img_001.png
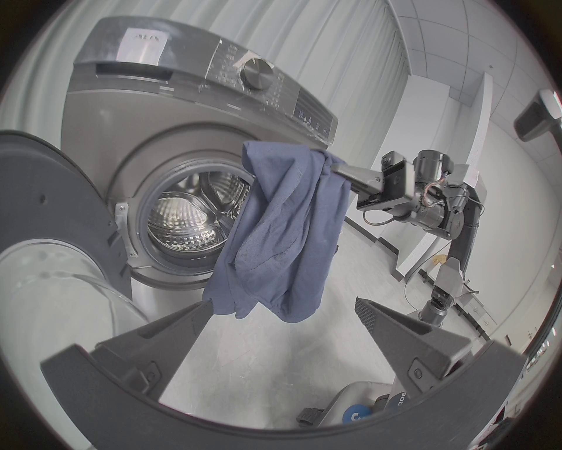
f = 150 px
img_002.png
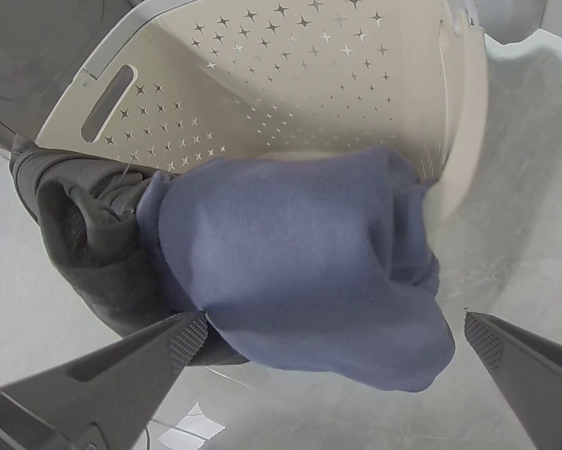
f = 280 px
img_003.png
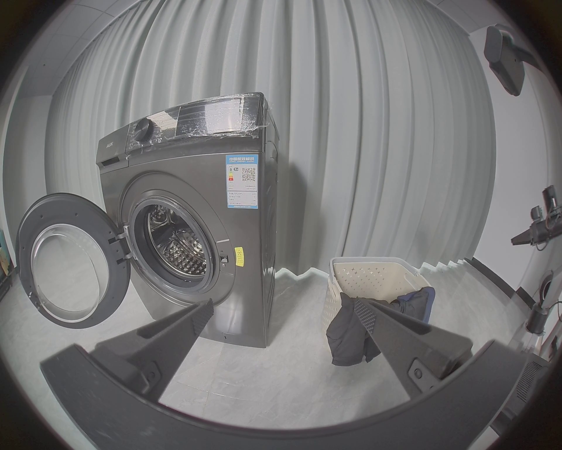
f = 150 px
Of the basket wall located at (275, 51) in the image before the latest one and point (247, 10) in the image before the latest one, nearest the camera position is point (247, 10) in the image before the latest one.
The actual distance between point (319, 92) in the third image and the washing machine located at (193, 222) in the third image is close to 0.86 meters.
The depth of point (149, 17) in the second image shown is 0.29 meters.
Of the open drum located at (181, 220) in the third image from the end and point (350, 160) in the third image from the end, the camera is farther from point (350, 160) in the third image from the end.
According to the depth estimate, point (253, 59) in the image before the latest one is 0.33 meters from the camera.
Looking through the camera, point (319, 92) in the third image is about 0.63 meters away.
